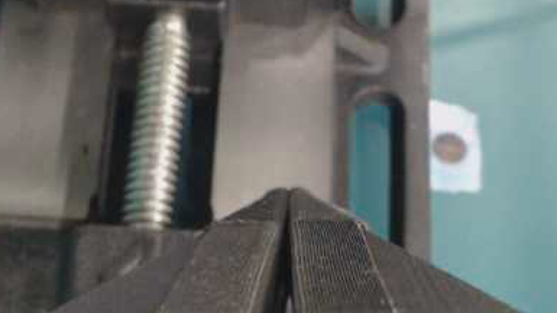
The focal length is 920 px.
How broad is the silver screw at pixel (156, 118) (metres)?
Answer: A grasp on the silver screw at pixel (156, 118) requires a jaw opening of about 0.012 m.
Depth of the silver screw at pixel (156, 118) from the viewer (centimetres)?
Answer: The silver screw at pixel (156, 118) appears at a camera distance of 24.0 cm.
